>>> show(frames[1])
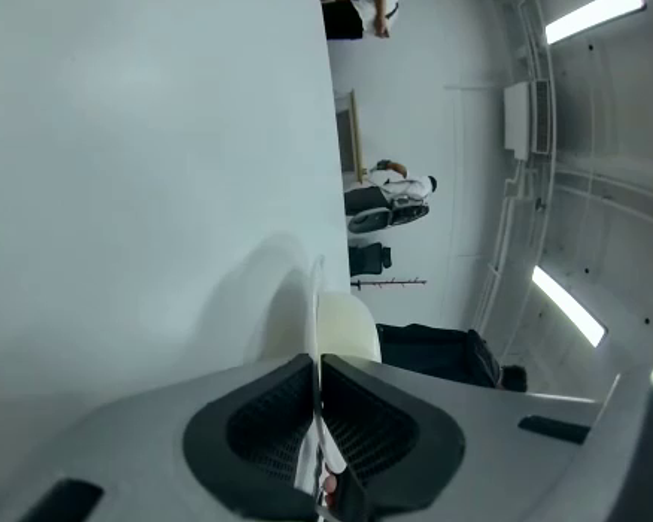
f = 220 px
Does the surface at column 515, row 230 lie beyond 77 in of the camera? Yes
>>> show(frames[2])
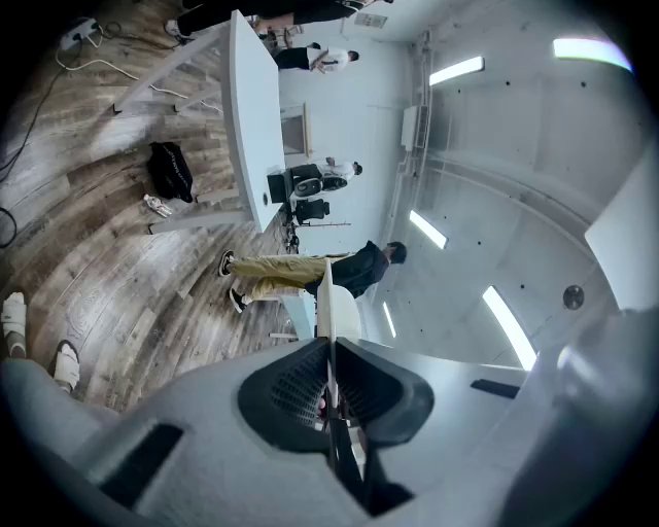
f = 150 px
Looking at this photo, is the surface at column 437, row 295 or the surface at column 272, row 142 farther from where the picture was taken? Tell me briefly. The surface at column 437, row 295.
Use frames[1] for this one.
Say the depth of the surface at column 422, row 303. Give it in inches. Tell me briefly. Around 147.4 in.
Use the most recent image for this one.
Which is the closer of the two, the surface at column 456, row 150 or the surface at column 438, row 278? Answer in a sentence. The surface at column 456, row 150 is closer to the camera.
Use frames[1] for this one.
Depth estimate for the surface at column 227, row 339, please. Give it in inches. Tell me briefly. About 4.2 in from the camera.
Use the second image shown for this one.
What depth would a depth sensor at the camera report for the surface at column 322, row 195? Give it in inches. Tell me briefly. About 142.8 in.
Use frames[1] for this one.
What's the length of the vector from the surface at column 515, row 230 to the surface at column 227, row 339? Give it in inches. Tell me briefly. Around 140.7 in.
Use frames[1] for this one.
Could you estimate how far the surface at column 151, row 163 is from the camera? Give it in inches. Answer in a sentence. That's 2.4 in.
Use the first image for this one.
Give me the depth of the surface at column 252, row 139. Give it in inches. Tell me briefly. Close to 5.0 in.
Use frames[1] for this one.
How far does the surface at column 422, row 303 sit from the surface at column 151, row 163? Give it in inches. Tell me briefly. About 162.9 in apart.
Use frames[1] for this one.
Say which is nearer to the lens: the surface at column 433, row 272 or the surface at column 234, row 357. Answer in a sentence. The surface at column 234, row 357 is nearer the lens.
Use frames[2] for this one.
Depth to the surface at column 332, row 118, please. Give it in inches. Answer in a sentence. The depth is 101.8 in.
